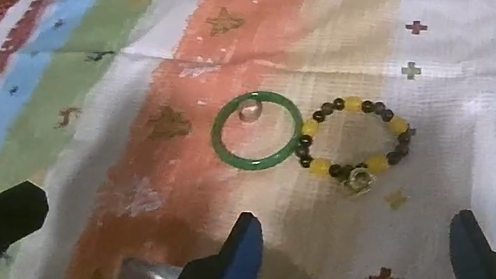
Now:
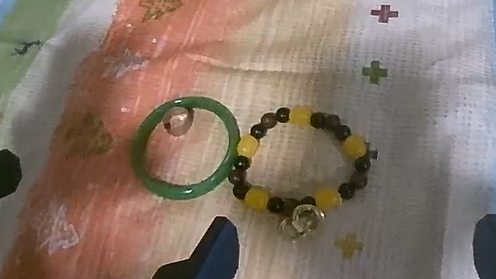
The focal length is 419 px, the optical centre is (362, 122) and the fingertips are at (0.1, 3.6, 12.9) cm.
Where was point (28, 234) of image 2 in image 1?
[111, 202]
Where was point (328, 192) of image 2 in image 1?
[378, 160]
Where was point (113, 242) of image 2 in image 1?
[193, 205]
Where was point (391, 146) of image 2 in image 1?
[427, 124]
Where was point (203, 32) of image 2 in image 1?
[266, 43]
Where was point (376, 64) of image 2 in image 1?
[412, 65]
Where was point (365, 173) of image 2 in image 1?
[407, 145]
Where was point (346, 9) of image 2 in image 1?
[386, 25]
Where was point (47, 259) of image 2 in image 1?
[130, 221]
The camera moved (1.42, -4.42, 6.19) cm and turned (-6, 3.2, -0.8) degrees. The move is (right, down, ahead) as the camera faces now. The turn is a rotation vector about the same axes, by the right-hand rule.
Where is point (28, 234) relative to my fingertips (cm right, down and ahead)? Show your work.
Match in image 1: (111, 202)
Lens distortion: too large to triangulate
Depth ~ 20.6 cm
Right of the camera ~ -22.3 cm
Down from the camera ~ 7.5 cm
Offset = (right, down, depth) - fingertips = (-22.3, 7.5, 20.6) - (0.1, 3.6, 12.9) = (-22.4, 3.9, 7.7) cm
Would the fingertips close on that exact spot? no
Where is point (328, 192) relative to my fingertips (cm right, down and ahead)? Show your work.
Match in image 1: (378, 160)
Lens distortion: small
With the camera's turn undone = (378, 160) rotated by (6, -3.2, 0.8) degrees = (354, 116)
Disparity in y = 116 - 192 = -76 px
Pixels from centre = 116 - 122 = -6 px
Depth = (focal length * move down - pixels from centre * move ahead) / disparity = (419 * (-4.42) - (-6) * 6.19) / (-76) = (-1851.98 - (-37.14)) / (-76) = -1814.84 / (-76) = 23.9 cm
Right of the camera = (x - centre x) * depth / focal length = (328 - 362) * 23.9 / 419 = -1.9 cm
Down from the camera = (y - centre y) * depth / focal length = (192 - 122) * 23.9 / 419 = 4.0 cm
Offset = (right, down, depth) - fingertips = (-1.9, 4.0, 23.9) - (0.1, 3.6, 12.9) = (-2.0, 0.4, 11.0) cm
Would the fingertips close on that exact spot? no
